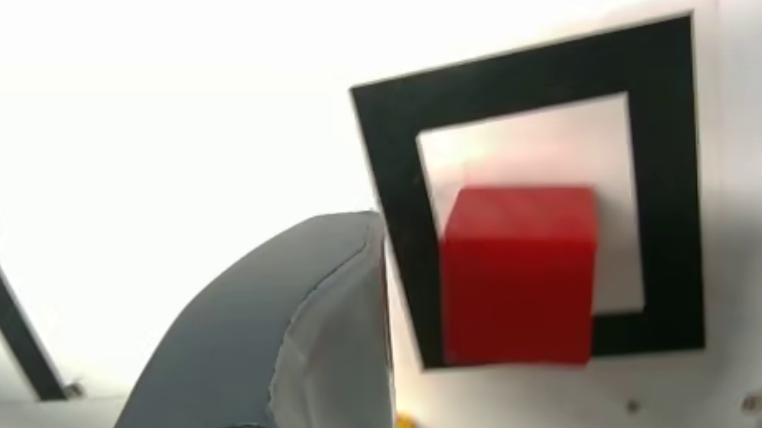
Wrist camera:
Give me the range from the camera to the red cube seen at column 517, row 244. No need to be exact.
Answer: approximately 17 cm
How wide is the red cube seen at column 517, row 244 from the gripper's point of view? No need to be exact.
Answer: approximately 4 cm
